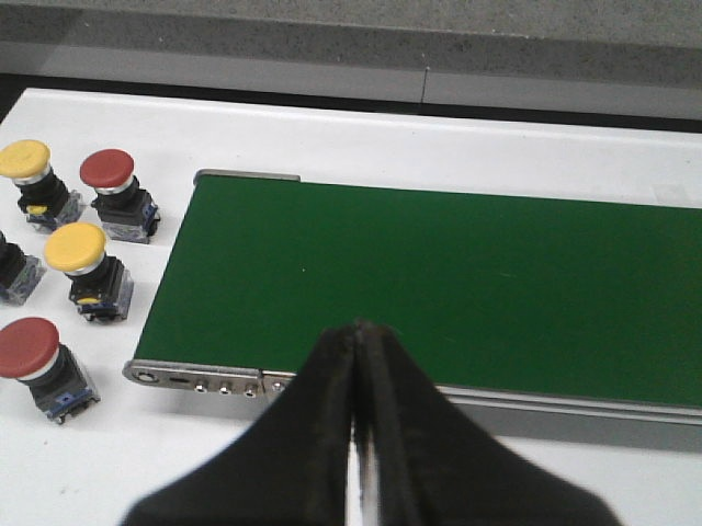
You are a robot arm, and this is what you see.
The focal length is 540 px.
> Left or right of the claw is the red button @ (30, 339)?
Left
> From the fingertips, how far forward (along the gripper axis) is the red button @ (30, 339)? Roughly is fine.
18 centimeters
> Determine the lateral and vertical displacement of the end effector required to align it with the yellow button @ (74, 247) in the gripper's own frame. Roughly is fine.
Left: 18 centimeters; down: 6 centimeters
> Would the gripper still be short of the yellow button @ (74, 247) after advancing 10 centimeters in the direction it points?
Yep
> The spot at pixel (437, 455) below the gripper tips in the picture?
Yep
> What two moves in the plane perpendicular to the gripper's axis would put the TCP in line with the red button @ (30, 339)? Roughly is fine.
Left: 18 centimeters; down: 9 centimeters
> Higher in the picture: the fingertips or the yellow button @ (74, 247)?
The yellow button @ (74, 247)
